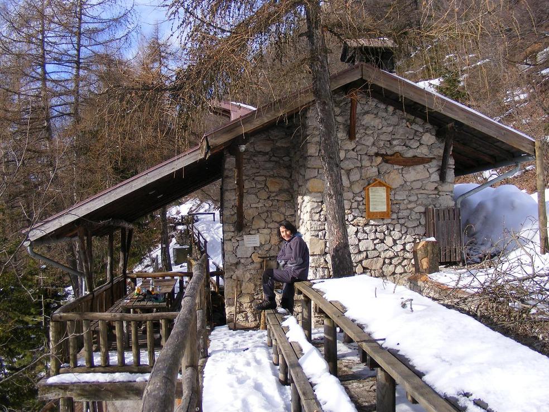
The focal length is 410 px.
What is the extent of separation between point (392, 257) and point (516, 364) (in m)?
5.68

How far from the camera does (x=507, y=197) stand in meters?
8.96

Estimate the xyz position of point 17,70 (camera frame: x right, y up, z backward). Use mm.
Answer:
(-7341, 3866, -11648)

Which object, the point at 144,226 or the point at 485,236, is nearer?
the point at 485,236

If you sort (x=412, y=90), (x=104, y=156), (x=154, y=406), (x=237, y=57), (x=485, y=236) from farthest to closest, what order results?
(x=104, y=156), (x=485, y=236), (x=412, y=90), (x=237, y=57), (x=154, y=406)

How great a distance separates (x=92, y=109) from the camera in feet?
39.5

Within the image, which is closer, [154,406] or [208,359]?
[154,406]

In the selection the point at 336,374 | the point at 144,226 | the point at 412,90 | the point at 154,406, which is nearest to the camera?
the point at 154,406

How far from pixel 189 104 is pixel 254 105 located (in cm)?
207

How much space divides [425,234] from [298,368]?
484 cm

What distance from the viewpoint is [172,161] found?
21.2 ft

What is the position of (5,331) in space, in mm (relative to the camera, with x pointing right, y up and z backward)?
(-5318, -2479, -8070)

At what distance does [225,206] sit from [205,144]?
1.77 metres

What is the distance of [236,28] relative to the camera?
17.4 ft

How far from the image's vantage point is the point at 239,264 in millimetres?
7672

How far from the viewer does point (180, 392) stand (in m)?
5.13

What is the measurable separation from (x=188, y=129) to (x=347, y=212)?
3.12 m

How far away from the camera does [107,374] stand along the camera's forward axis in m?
5.16

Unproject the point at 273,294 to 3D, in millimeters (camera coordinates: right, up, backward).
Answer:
(-20, -1290, -5945)

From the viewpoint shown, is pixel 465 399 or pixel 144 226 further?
pixel 144 226

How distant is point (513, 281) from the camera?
12.1ft

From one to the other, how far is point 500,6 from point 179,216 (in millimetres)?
19669

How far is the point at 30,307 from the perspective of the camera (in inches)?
346
